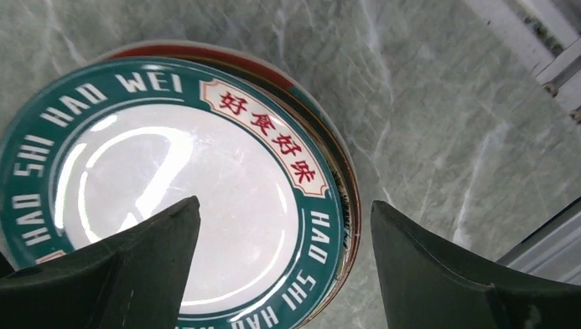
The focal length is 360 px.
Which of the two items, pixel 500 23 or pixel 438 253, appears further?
pixel 500 23

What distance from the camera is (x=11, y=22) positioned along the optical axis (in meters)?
0.225

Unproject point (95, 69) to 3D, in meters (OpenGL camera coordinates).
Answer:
(-0.095, 0.046, -0.177)

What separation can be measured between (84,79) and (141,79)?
27mm

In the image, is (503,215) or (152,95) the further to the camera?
(503,215)

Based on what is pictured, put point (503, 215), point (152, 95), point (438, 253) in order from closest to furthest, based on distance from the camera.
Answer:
point (438, 253), point (152, 95), point (503, 215)

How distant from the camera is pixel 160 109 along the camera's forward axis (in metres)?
0.197

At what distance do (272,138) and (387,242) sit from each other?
9.7 centimetres

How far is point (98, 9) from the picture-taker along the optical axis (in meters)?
0.220

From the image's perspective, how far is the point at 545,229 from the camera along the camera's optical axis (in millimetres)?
266

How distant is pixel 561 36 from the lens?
0.227m

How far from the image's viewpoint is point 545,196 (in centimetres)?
25.6

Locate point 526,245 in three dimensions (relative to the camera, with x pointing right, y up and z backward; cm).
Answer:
(18.0, -6.2, -27.2)

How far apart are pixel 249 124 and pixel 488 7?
0.525 feet

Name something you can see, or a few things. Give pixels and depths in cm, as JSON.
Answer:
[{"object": "metal rail", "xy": [573, 213], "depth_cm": 26.0}]

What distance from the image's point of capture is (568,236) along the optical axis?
0.266 meters

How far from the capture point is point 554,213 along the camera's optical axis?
26.1 cm

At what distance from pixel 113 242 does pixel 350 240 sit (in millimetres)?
147
